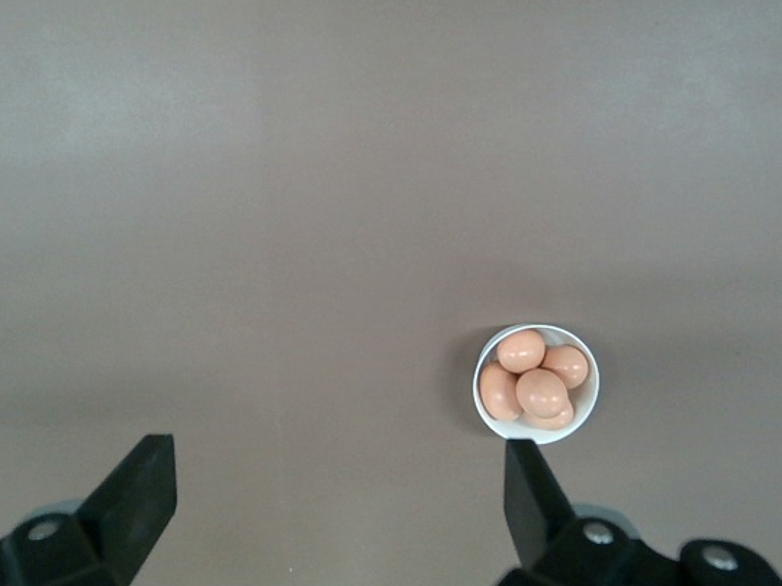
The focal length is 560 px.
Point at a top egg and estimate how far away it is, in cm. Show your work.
Position in the image: (521, 351)
Edges: (500, 362), (543, 340)
Size in the image = sqrt((543 - 500)^2 + (362 - 340)^2) = 48 px
True size: about 4.6 cm
Distance from the camera = focal length * true size / size in the image = 560 * 4.6 / 48 = 53.7 cm
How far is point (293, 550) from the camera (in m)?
0.593
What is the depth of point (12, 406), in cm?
57.7
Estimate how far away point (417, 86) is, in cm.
52.9
